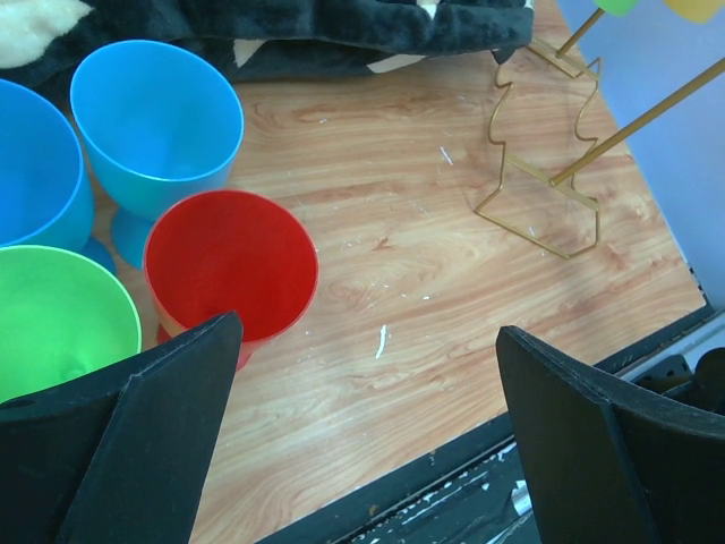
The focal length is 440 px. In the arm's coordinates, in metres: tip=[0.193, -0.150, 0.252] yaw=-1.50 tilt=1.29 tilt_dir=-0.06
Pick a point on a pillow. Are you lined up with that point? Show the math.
Pillow: at (250, 39)
Going straight down, the gripper lands at: (248, 402)
Gap right in the image ≈ -0.049 m
Gap up in the image ≈ 0.250 m
Image right, in the arm's axes = (cos(yaw), sin(yaw)) = (cos(-1.50), sin(-1.50)) = (0.071, -0.997)
Image up, in the arm's axes = (-sin(yaw), cos(yaw)) = (0.997, 0.071)
Move = gap right · image right + gap up · image up = -0.049 · (0.071, -0.997) + 0.250 · (0.997, 0.071) = (0.246, 0.067) m
New position = tip + move = (0.193, -0.150) + (0.246, 0.067) = (0.439, -0.083) m
Distance to move = √(0.246² + 0.067²) = 0.255 m
Lined up (within 0.02 m)? 0.255 ≥ 0.02, so no
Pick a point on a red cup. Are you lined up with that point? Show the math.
Red cup: at (228, 249)
Going straight down, the gripper lands at: (248, 402)
Gap right in the image ≈ -0.041 m
Gap up in the image ≈ 0.076 m
Image right, in the arm's axes = (cos(yaw), sin(yaw)) = (cos(-1.50), sin(-1.50)) = (0.071, -0.997)
Image up, in the arm's axes = (-sin(yaw), cos(yaw)) = (0.997, 0.071)
Move = gap right · image right + gap up · image up = -0.041 · (0.071, -0.997) + 0.076 · (0.997, 0.071) = (0.073, 0.046) m
New position = tip + move = (0.193, -0.150) + (0.073, 0.046) = (0.266, -0.104) m
Distance to move = √(0.073² + 0.046²) = 0.086 m
Lined up (within 0.02 m)? 0.086 ≥ 0.02, so no
